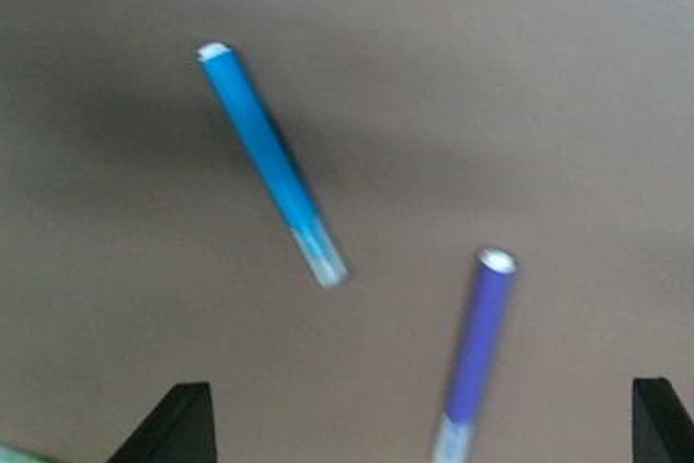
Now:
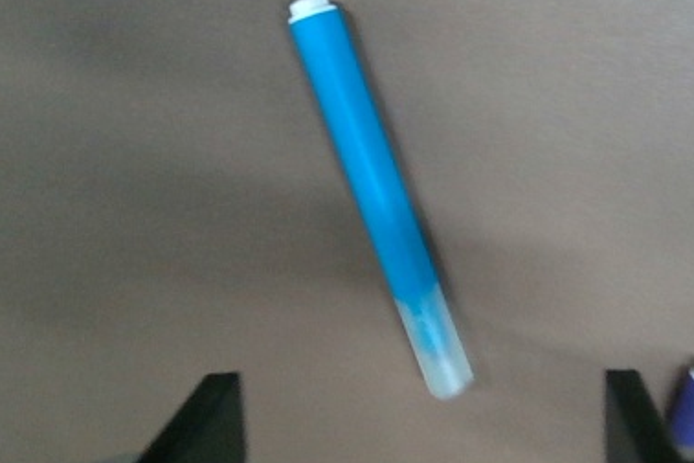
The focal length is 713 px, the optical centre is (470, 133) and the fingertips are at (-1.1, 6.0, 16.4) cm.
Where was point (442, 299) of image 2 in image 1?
[320, 225]
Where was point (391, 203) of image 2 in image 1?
[279, 166]
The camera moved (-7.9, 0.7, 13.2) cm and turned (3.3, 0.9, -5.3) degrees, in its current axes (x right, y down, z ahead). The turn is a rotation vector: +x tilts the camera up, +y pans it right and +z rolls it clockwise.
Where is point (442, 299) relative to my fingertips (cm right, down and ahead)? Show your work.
In image 1: (320, 225)
Lens distortion: small
With the camera's turn undone = (320, 225) rotated by (-3.3, -0.9, 5.3) degrees = (297, 252)
Shift in x = 297 − 442 = -145 px
Pixels from centre = 297 − 470 = -173 px
Depth = (focal length × move right − pixels from centre × move ahead) / shift = (713 × (-7.9) − (-173) × 13.2) / (-145) = (-5632.7 − (-2283.6)) / (-145) = -3349.1 / (-145) = 23.1 cm
Right of the camera = (x − centre x) × depth / focal length = (442 − 470) × 23.1 / 713 = -0.9 cm
Down from the camera = (y − centre y) × depth / focal length = (299 − 133) × 23.1 / 713 = 5.4 cm
From the fingertips = (right, down, depth) − fingertips = (-0.9, 5.4, 23.1) − (-1.1, 6.0, 16.4) = (0.2, -0.6, 6.7) cm
Would closing now pinch that exact spot? no
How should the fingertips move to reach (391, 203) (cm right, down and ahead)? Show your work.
In image 1: (279, 166)
Lens distortion: small
With the camera's turn undone = (279, 166) rotated by (-3.3, -0.9, 5.3) degrees = (262, 189)
Shift in x = 262 − 391 = -129 px
Pixels from centre = 262 − 470 = -208 px
Depth = (focal length × move right − pixels from centre × move ahead) / shift = (713 × (-7.9) − (-208) × 13.2) / (-129) = (-5632.7 − (-2745.6)) / (-129) = -2887.1 / (-129) = 22.4 cm
Right of the camera = (x − centre x) × depth / focal length = (391 − 470) × 22.4 / 713 = -2.5 cm
Down from the camera = (y − centre y) × depth / focal length = (203 − 133) × 22.4 / 713 = 2.2 cm
From the fingertips = (right, down, depth) − fingertips = (-2.5, 2.2, 22.4) − (-1.1, 6.0, 16.4) = (-1.4, -3.8, 6.0) cm
Would closing now pinch that exact spot? no
